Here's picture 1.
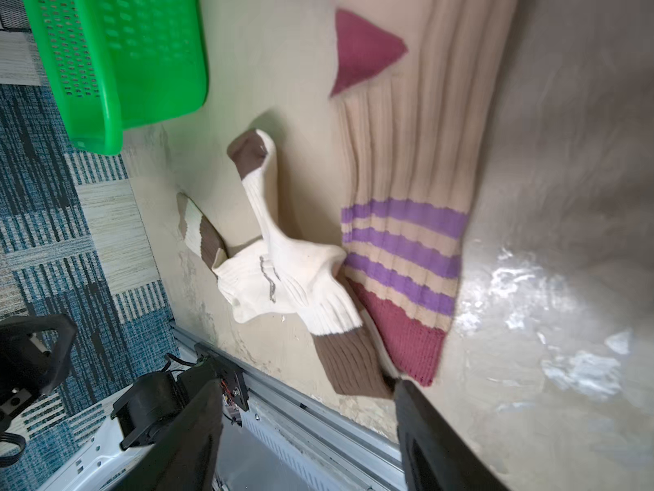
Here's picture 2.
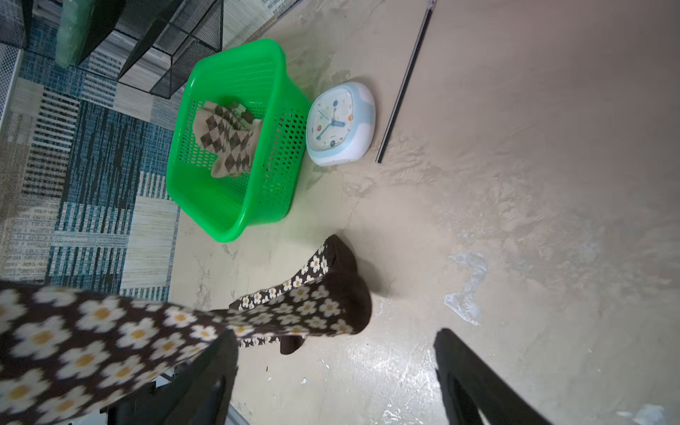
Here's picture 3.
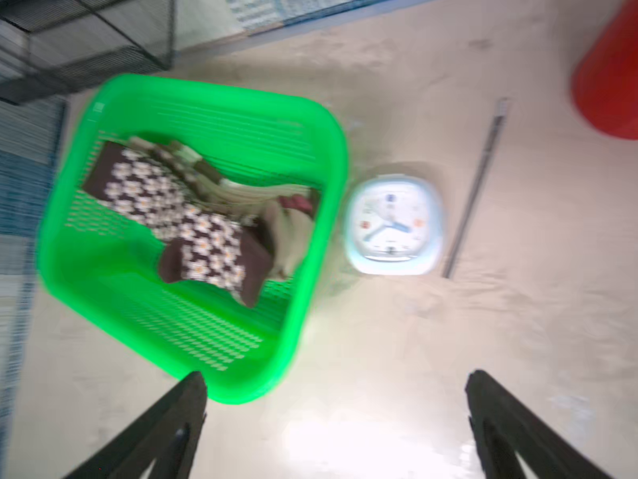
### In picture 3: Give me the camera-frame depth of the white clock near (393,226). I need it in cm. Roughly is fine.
27

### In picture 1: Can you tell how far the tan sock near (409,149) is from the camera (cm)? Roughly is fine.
15

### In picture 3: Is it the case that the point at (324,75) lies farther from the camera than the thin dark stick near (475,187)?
yes

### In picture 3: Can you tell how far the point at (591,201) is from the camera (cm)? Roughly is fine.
24

